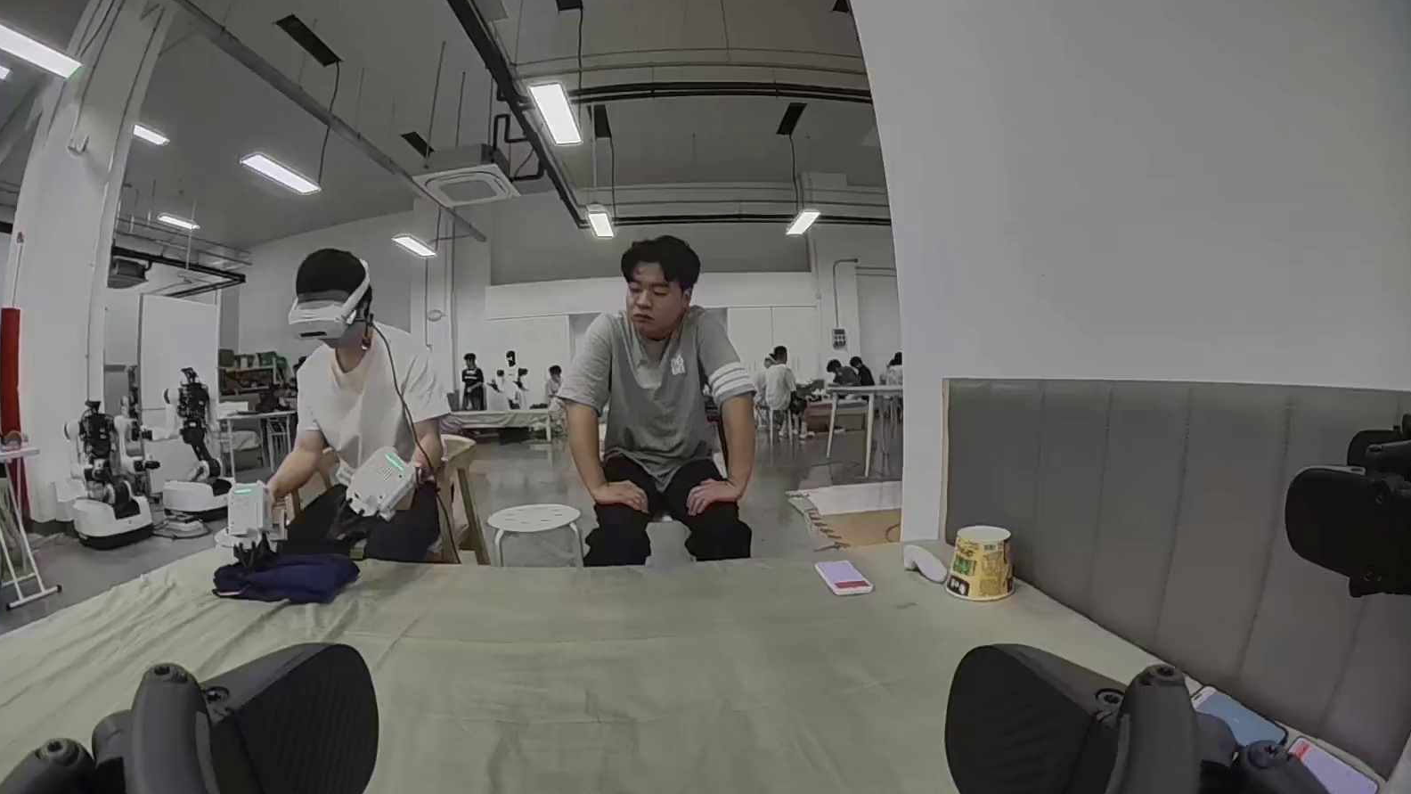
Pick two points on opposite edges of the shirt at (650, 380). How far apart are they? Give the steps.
Physical size ≈ 42.5 cm
Opposite edges: (585, 335), (706, 419)
Apparent size = √((706 - 585)² + (419 - 335)²) = 147 px
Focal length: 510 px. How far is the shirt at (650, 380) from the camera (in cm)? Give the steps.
Depth = focal length · physical size / apparent size = 510 · 42.5 / 147 = 147.4 cm
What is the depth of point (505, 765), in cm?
43.0
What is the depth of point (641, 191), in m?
8.439
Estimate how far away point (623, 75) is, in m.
5.106
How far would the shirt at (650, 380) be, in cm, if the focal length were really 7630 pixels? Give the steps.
Depth = focal length · physical size / apparent size = 7630 · 42.5 / 147 = 2206.0 cm
